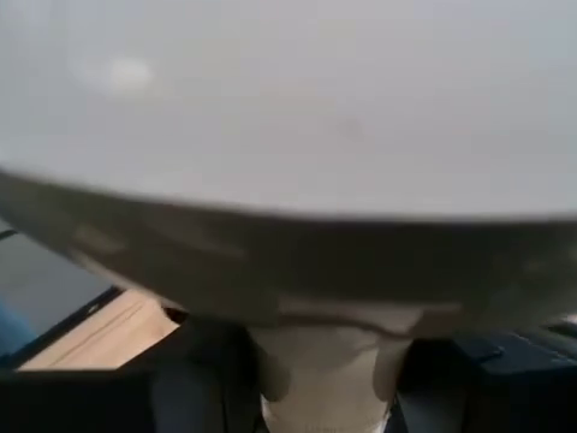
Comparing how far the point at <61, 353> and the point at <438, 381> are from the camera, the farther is the point at <61, 353>.
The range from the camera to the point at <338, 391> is 7.8 centimetres.
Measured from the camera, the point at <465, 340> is 6.4 centimetres away.
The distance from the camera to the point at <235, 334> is 6.9 centimetres.
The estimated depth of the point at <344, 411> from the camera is 8.2 centimetres.
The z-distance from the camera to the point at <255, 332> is 7.3 centimetres.
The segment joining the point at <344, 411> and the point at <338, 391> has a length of 0.8 centimetres.
